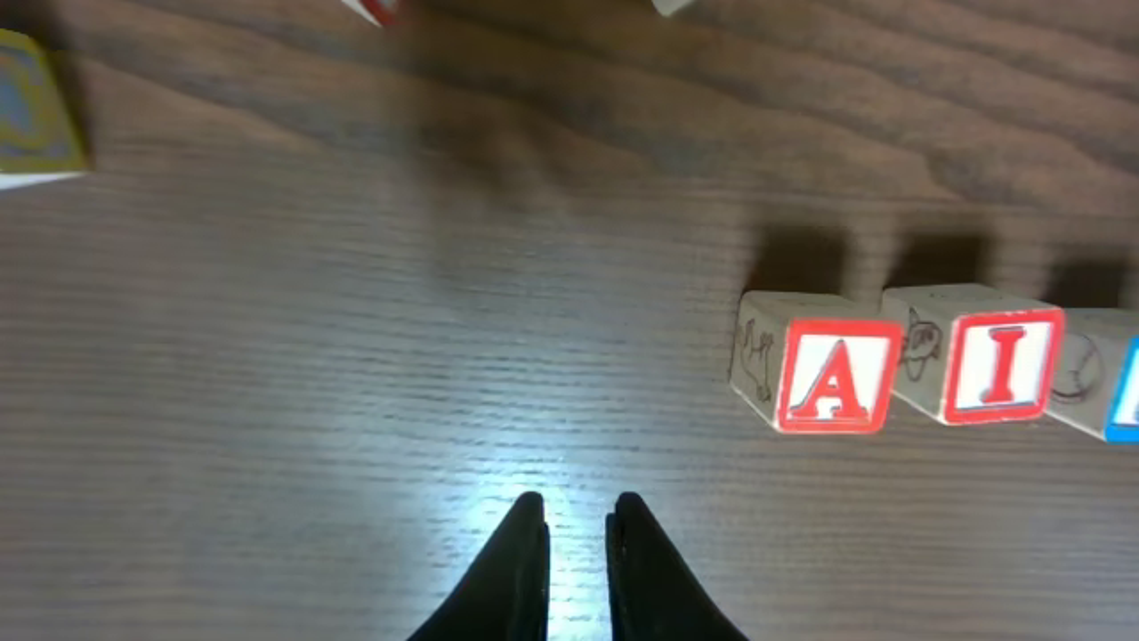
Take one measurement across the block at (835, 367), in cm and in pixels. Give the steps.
Physical size: about 3.9 cm
Opposite edges: (734, 353), (891, 376)
Size in the image = sqrt((891 - 734)^2 + (376 - 353)^2) = 159 px
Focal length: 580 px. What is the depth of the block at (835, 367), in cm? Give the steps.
Depth = focal length * physical size / size in the image = 580 * 3.9 / 159 = 14.2 cm
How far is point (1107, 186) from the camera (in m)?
0.167
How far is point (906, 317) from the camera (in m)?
0.157
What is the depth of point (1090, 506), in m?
0.199
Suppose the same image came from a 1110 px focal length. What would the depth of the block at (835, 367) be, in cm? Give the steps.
Depth = focal length * physical size / size in the image = 1110 * 3.9 / 159 = 27.2 cm
